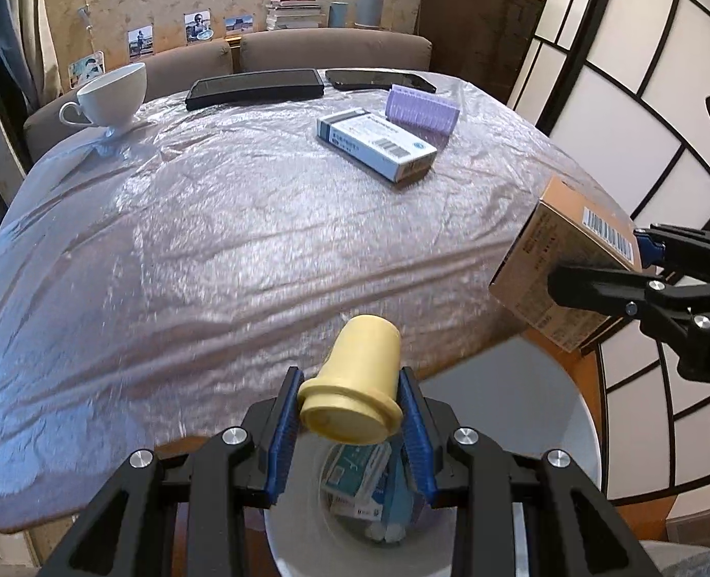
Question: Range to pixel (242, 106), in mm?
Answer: 281 millimeters

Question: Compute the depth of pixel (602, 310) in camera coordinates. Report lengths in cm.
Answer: 9.7 centimeters

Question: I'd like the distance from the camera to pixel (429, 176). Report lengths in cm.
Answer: 23.4 centimeters

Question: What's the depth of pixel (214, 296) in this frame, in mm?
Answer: 150 millimeters

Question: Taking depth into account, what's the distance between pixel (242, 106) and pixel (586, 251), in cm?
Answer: 33.0 centimeters

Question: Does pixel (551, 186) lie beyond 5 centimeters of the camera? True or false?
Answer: true

